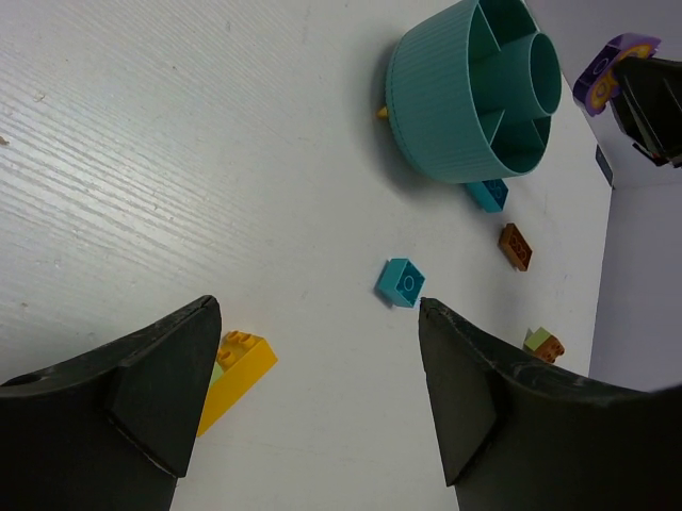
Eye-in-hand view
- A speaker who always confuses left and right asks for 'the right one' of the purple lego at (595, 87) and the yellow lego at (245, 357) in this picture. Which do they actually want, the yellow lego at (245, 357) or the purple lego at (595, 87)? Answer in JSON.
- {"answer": "the yellow lego"}
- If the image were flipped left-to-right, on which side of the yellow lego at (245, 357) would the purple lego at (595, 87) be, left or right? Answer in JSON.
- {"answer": "left"}
